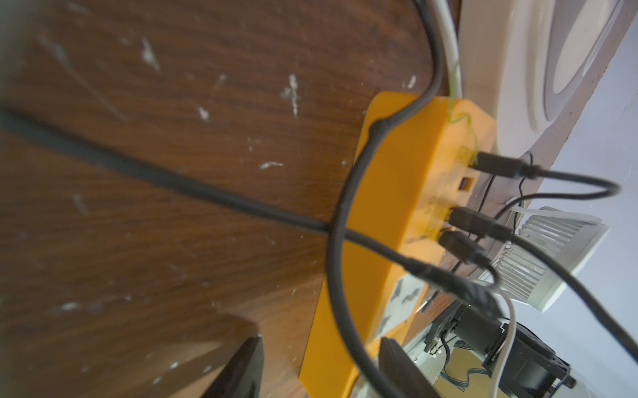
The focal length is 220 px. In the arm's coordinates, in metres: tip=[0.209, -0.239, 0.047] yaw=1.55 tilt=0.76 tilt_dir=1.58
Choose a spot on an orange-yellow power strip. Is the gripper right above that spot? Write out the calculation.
Orange-yellow power strip: pixel (419, 180)
Going straight down, the gripper lands at: (289, 309)
Gap right in the image ≈ 0.034 m
Gap up in the image ≈ 0.063 m
Image right, in the arm's axes = (cos(yaw), sin(yaw)) = (cos(1.55), sin(1.55)) = (0.021, 1.000)
Image up, in the arm's axes = (-sin(yaw), cos(yaw)) = (-1.000, 0.021)
Move = gap right * image right + gap up * image up = 0.034 * (0.021, 1.000) + 0.063 * (-1.000, 0.021) = (-0.062, 0.035) m
Goal = tip + move = (0.209, -0.239) + (-0.062, 0.035) = (0.147, -0.204) m
Length of the move = sqrt((-0.062)^2 + 0.035^2) = 0.071 m
Lined up (within 0.02 m)? 0.071 >= 0.02, so no
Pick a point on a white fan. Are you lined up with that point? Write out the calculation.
White fan: pixel (568, 235)
Going straight down, the gripper lands at: (289, 309)
Gap right in the image ≈ 0.331 m
Gap up in the image ≈ -0.052 m (measured in the arm's xy plane; from this camera angle, the point appears above the landing spot)
Image right, in the arm's axes = (cos(yaw), sin(yaw)) = (cos(1.55), sin(1.55)) = (0.021, 1.000)
Image up, in the arm's axes = (-sin(yaw), cos(yaw)) = (-1.000, 0.021)
Move = gap right * image right + gap up * image up = 0.331 * (0.021, 1.000) + (-0.052) * (-1.000, 0.021) = (0.059, 0.330) m
Goal = tip + move = (0.209, -0.239) + (0.059, 0.330) = (0.268, 0.091) m
Length of the move = sqrt(0.059^2 + 0.330^2) = 0.335 m
Lined up (within 0.02 m)? 0.335 >= 0.02, so no
